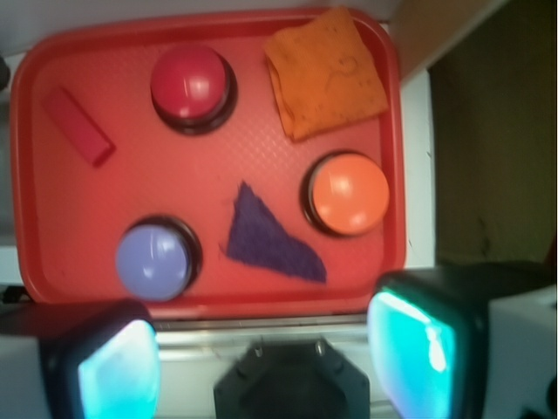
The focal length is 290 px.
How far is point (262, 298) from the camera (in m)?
0.29
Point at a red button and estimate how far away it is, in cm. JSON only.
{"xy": [188, 76], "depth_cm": 25.1}
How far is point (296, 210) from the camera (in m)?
0.29
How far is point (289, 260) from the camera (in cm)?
28.2
